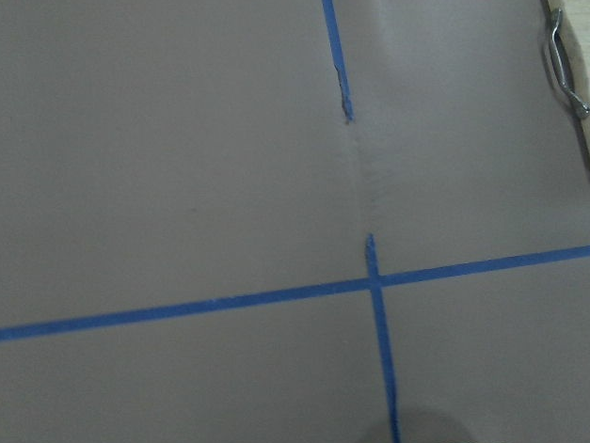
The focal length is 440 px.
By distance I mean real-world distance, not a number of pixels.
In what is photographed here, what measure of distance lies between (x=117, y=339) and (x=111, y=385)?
1.25 inches

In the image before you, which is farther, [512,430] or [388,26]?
[388,26]

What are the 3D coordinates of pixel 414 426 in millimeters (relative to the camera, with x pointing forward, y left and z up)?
(344, -94, -162)

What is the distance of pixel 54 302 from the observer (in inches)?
12.23

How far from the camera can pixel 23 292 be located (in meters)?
0.308

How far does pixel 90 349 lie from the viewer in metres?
0.310

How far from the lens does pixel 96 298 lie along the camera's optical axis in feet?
1.038

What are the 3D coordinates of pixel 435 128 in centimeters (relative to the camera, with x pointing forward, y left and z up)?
(39.0, -12.5, 8.3)

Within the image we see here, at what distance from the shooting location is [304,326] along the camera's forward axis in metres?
0.341

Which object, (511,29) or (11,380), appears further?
(511,29)

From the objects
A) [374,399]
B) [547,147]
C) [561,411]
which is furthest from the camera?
[547,147]

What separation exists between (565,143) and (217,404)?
385mm

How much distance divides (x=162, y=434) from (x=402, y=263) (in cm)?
22.4

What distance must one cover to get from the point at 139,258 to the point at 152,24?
0.191 metres

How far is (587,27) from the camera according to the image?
16.49 inches

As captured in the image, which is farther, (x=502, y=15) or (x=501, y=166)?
(x=502, y=15)

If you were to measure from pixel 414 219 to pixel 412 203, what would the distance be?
14 millimetres

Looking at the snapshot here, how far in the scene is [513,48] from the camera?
419mm

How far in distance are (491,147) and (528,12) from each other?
151 millimetres

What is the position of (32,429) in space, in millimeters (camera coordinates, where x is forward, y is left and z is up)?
(295, 178, -141)

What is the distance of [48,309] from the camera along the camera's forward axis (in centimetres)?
30.9

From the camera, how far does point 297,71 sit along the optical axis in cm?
37.5

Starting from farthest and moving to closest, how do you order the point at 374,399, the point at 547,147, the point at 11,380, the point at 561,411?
the point at 547,147 > the point at 561,411 > the point at 374,399 > the point at 11,380
